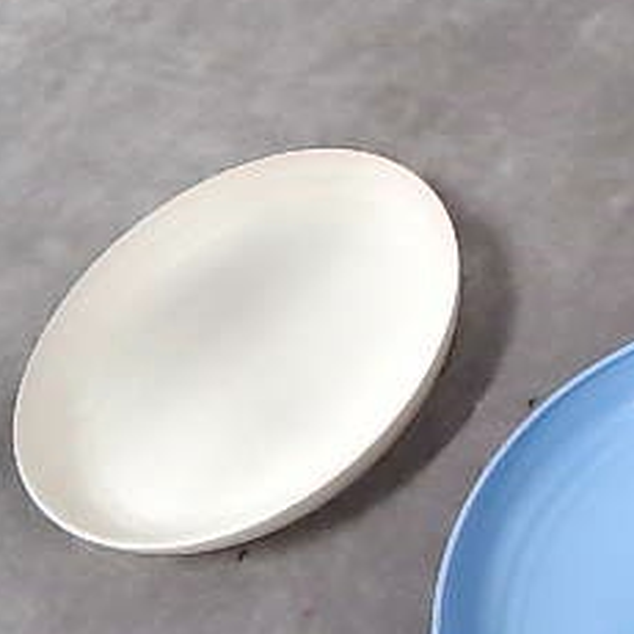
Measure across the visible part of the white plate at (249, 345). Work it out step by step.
Real size: about 19.6 cm
Opposite edges: (66, 528), (417, 177)
Apparent size = sqrt((417 - 66)^2 + (528 - 177)^2) = 496 px
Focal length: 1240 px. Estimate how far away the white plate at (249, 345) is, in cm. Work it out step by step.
Depth = focal length * real size / apparent size = 1240 * 19.6 / 496 = 49.0 cm
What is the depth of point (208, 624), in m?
0.450
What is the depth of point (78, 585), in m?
0.487
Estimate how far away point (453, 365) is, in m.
0.476
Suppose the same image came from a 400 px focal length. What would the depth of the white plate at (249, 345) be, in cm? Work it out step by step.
Depth = focal length * real size / apparent size = 400 * 19.6 / 496 = 15.8 cm
